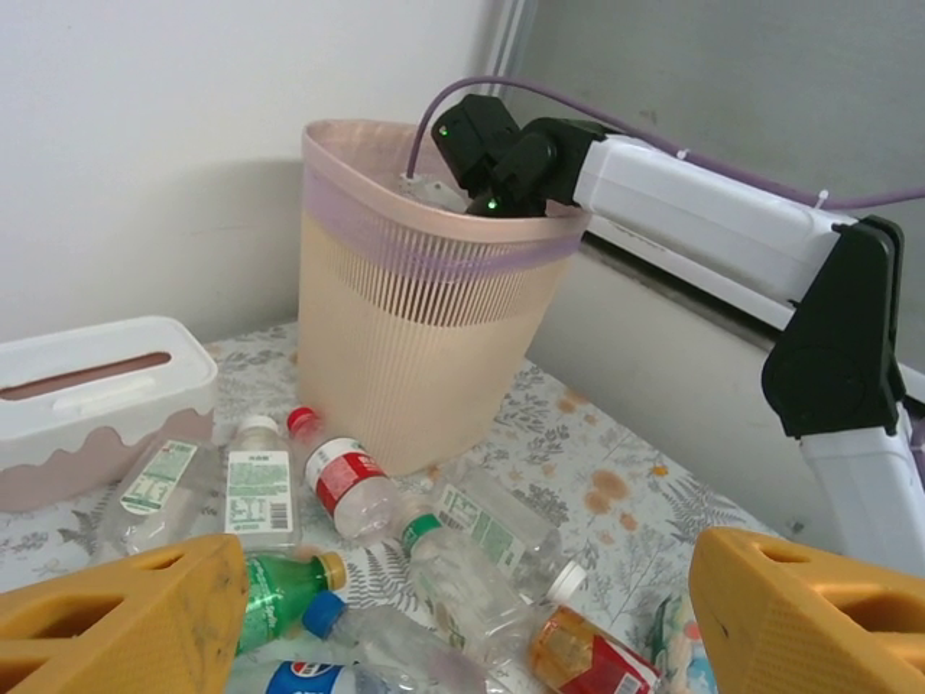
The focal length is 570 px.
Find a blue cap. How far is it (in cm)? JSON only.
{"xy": [325, 607], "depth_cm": 41.9}
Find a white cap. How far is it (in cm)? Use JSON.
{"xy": [573, 574], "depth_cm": 48.7}
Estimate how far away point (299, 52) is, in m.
0.64
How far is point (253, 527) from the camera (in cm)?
46.0
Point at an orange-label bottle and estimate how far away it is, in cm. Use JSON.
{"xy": [575, 658], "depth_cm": 42.4}
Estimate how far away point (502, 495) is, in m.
0.53
